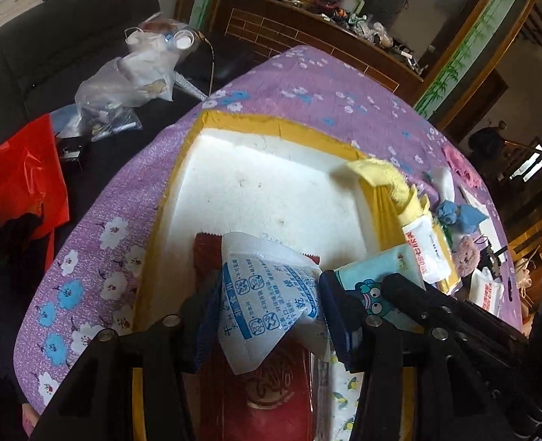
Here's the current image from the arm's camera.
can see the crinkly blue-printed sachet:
YES
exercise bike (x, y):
no exercise bike in this image
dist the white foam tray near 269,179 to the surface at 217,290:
121 millimeters
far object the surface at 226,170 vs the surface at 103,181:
the surface at 103,181
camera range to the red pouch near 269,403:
92 millimeters
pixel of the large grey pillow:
not visible
